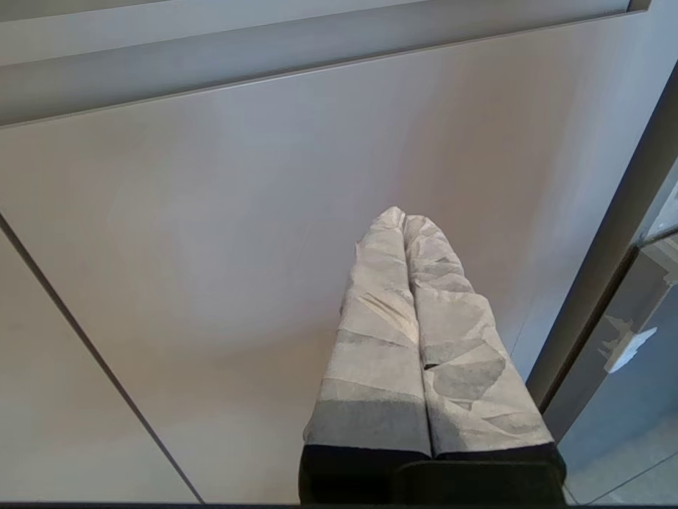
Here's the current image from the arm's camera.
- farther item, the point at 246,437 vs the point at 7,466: The point at 246,437
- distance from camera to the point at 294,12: 27cm
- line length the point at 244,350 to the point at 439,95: 28cm
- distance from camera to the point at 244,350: 45cm
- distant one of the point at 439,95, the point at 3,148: The point at 439,95
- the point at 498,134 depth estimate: 39cm
